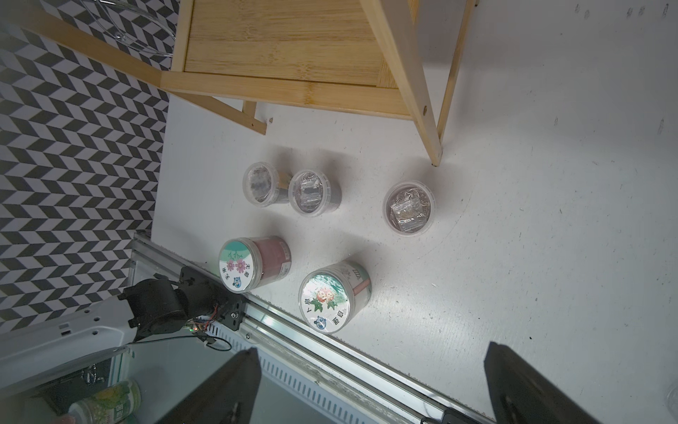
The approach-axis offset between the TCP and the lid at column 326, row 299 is eighteen centimetres.
